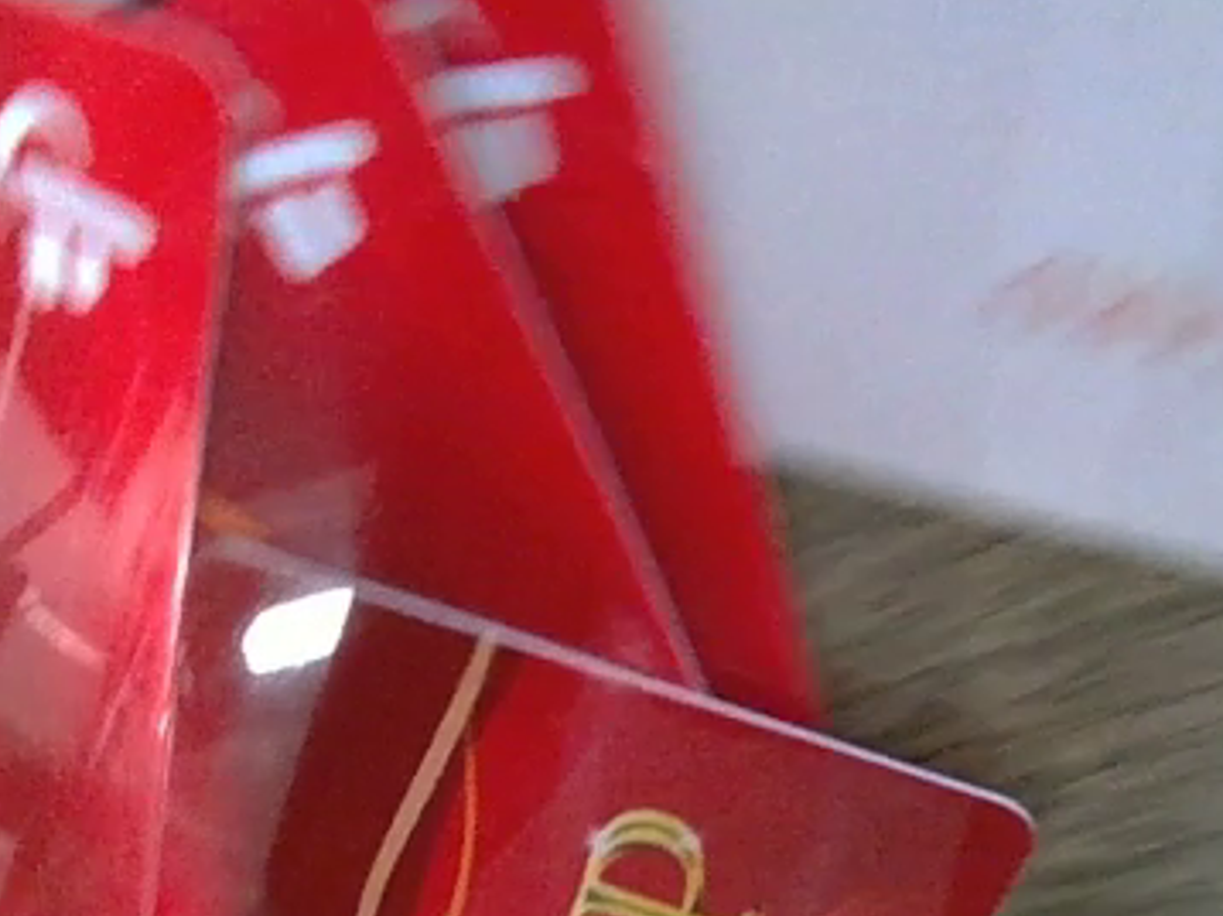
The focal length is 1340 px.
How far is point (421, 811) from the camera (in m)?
0.084
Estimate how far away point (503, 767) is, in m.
0.081
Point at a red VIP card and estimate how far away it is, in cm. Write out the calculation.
Pixel: (404, 435)
Endpoints: (209, 436), (526, 291)
Apparent size = √((526 - 209)² + (436 - 291)²) = 349 px
Real size ≈ 1.9 cm
Depth = focal length × real size / apparent size = 1340 × 1.9 / 349 = 7.3 cm
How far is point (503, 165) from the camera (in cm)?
6.5
